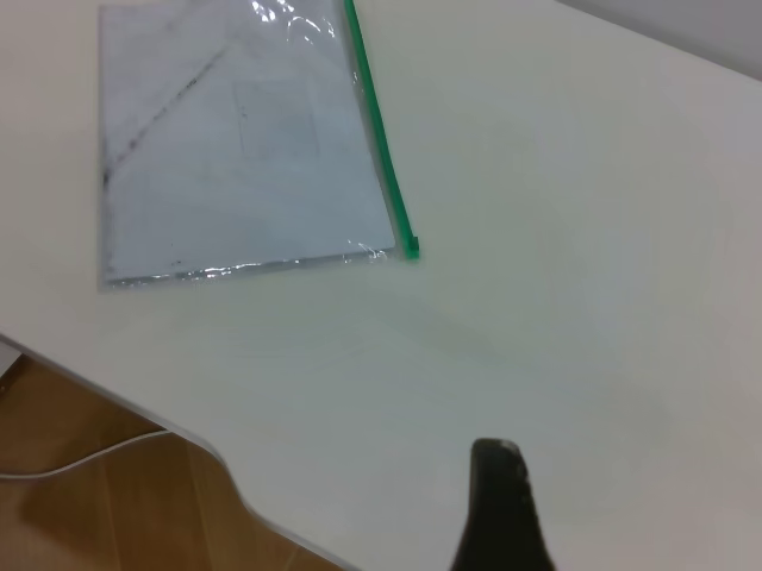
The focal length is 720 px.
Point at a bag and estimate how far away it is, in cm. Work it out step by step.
Position in the image: (239, 154)
Edge pixels: (102, 146), (366, 126)
Size in the image = √((366 − 102)² + (146 − 126)²) = 265 px
True size ≈ 22.0 cm
Depth = focal length × true size ÷ size in the image = 720 × 22.0 ÷ 265 = 59.8 cm
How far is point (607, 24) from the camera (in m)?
0.739
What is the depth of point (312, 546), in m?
0.445
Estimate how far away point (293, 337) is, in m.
0.518
